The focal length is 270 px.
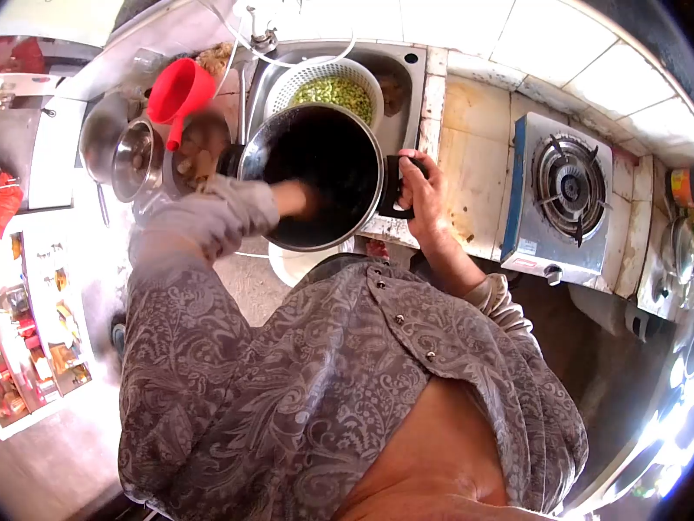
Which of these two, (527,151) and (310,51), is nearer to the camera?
(527,151)

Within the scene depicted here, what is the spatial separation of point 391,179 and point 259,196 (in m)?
0.191

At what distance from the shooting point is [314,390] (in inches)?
5.90

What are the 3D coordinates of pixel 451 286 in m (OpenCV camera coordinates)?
(0.153, 0.037, 0.369)

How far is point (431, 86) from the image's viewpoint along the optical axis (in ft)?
1.518

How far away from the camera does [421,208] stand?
0.343 m

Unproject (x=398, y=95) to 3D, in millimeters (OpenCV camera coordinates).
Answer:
(136, -410, 569)

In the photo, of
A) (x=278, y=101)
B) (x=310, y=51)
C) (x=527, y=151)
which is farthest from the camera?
(x=278, y=101)

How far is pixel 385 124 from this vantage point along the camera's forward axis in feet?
2.014

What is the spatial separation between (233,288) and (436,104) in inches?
57.59

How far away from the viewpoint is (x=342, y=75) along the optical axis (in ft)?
1.878

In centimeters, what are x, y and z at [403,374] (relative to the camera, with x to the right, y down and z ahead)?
(4.5, 8.9, 19.3)

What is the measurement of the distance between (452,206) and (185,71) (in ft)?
2.605

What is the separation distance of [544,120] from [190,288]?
0.696m

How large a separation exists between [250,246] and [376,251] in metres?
0.711

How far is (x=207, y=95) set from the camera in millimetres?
534

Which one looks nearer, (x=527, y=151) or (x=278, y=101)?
(x=527, y=151)

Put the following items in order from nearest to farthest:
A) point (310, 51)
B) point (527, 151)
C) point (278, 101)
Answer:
point (527, 151), point (310, 51), point (278, 101)

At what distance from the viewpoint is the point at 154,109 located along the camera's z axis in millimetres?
506

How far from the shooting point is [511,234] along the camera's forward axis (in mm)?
522

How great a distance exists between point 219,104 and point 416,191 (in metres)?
0.569

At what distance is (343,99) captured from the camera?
1.887ft
